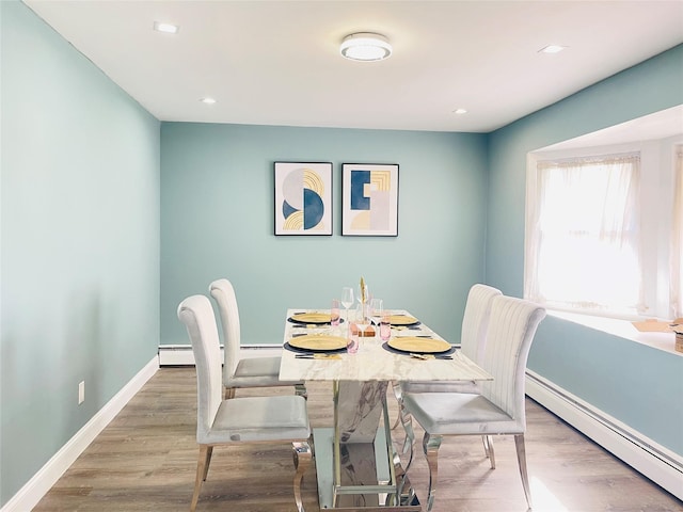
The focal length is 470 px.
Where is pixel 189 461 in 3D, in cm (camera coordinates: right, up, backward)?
(-88, -119, -275)

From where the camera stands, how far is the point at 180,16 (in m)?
2.24

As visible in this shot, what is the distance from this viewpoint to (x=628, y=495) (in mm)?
2459

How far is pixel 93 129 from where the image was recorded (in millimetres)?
2955

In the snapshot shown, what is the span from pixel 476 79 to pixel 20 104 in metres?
2.57

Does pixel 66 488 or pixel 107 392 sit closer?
pixel 66 488

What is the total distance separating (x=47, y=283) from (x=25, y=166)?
60 cm

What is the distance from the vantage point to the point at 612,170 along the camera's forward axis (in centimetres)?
352

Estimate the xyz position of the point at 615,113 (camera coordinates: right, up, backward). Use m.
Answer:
(1.68, 0.87, -2.91)

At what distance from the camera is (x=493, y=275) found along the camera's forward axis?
471cm

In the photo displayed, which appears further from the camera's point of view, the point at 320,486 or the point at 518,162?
the point at 518,162

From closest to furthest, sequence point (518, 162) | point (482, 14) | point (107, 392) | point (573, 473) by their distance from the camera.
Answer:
point (482, 14), point (573, 473), point (107, 392), point (518, 162)

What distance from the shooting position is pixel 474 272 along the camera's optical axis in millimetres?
4918

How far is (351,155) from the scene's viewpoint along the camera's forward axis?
15.5 ft

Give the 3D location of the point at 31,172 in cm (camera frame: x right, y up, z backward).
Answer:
(-147, 40, -224)

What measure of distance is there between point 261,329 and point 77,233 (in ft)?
7.44

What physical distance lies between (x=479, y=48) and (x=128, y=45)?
1922 millimetres

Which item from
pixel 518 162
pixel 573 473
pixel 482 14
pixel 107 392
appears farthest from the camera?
pixel 518 162

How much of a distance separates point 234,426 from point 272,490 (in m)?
0.53

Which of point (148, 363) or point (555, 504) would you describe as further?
point (148, 363)

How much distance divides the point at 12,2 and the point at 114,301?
76.3 inches

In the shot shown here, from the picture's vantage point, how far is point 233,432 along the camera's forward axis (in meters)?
2.16

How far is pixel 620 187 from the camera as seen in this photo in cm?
346
